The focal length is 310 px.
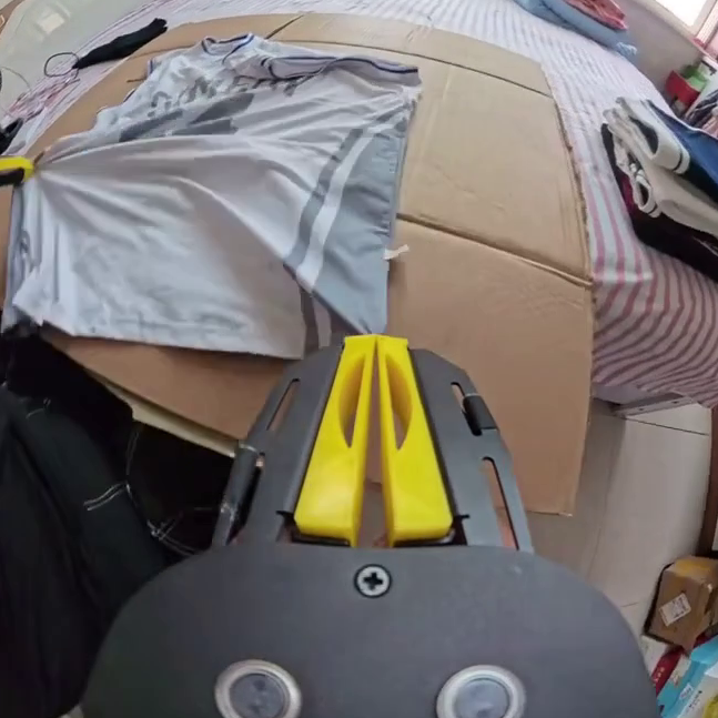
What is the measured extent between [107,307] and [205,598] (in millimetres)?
398

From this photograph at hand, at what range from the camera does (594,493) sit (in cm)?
96.4

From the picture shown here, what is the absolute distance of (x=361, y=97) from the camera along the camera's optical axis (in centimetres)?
41.8

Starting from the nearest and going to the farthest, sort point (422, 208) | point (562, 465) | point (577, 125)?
point (562, 465) → point (422, 208) → point (577, 125)

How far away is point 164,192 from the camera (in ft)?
1.127

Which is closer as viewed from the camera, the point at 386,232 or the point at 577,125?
the point at 386,232

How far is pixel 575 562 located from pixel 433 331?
1285 mm

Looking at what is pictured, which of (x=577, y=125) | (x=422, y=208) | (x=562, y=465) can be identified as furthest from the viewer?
(x=577, y=125)

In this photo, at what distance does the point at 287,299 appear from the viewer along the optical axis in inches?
12.12

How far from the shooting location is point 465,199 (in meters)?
0.364

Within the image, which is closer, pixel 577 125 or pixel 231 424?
pixel 231 424

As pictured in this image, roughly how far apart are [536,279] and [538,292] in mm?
18

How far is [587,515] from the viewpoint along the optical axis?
943 mm

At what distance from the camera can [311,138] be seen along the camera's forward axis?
37.8 centimetres

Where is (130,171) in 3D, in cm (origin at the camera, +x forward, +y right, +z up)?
(35.6, -36.2, 28.3)

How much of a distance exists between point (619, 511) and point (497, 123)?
4.852 feet

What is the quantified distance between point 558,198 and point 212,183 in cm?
49.9

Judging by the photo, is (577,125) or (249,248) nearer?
(249,248)

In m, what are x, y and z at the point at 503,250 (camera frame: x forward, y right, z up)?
(0.346, 0.178, 0.134)

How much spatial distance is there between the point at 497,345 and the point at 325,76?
0.573 m

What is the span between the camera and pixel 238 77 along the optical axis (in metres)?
0.436

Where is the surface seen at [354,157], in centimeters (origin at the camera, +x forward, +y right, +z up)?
(36.9, -0.9, 27.1)

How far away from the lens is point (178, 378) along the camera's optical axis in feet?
0.972
